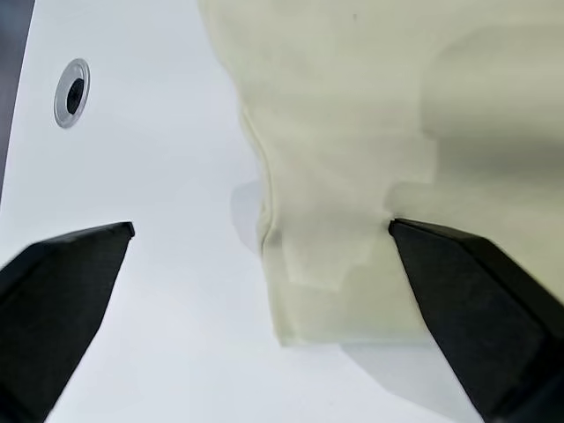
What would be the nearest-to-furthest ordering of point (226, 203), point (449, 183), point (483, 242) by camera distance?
point (483, 242)
point (449, 183)
point (226, 203)

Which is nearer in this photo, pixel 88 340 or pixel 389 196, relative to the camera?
pixel 88 340

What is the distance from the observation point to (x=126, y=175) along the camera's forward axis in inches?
8.28

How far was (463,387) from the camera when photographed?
6.5 cm

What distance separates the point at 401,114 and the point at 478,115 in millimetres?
27

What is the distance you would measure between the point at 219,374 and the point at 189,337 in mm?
30

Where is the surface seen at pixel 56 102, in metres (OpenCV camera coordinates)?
(-0.242, -0.132, 0.284)

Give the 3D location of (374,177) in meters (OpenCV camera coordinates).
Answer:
(0.037, -0.020, 0.109)

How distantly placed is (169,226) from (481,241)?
17.2 cm

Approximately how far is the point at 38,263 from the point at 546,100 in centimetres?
16.1

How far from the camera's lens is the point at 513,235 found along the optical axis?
92 millimetres

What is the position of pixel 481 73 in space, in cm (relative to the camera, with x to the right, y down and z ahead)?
(7.7, -5.9, 10.3)

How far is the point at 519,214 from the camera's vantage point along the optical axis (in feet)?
0.304

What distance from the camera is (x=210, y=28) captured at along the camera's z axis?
17.2 centimetres

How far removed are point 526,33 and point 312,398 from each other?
17.6 cm

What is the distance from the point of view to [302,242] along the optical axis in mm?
123

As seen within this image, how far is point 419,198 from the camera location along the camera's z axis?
10.3 centimetres

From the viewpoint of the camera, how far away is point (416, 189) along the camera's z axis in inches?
4.10

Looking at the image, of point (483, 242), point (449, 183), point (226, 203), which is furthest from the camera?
point (226, 203)

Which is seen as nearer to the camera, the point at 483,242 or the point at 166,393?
the point at 483,242

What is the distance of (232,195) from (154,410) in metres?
0.151

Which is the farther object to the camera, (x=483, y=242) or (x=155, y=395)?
(x=155, y=395)

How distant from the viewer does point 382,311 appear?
109 mm
